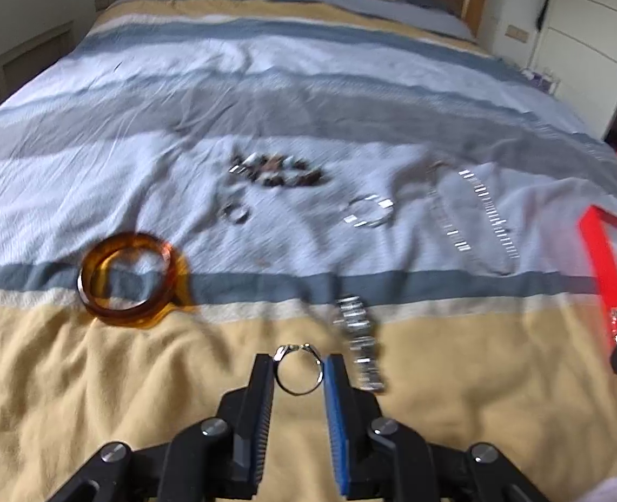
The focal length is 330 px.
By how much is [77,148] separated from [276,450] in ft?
1.251

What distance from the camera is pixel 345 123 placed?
38.2 centimetres

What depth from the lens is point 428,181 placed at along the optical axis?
1.054ft

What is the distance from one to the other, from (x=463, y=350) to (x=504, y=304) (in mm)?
65

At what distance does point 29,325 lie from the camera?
0.542 ft

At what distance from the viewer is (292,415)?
0.156 meters

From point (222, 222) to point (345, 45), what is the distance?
710mm

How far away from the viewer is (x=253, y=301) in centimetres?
20.7

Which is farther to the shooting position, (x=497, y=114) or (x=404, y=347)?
(x=497, y=114)

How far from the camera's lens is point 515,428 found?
15.1 cm

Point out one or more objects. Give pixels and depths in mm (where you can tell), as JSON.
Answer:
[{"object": "small ring", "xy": [299, 369]}, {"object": "bed", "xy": [34, 400], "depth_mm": 137}]

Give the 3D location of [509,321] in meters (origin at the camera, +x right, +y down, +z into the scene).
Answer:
(0.152, 0.050, 0.213)

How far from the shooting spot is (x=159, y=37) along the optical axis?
0.776 m

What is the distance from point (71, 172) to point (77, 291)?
167 mm

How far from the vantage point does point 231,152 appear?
1.028 ft

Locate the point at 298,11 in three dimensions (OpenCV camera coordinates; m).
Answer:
(-0.030, -0.917, 1.027)

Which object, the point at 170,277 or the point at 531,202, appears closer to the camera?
the point at 170,277
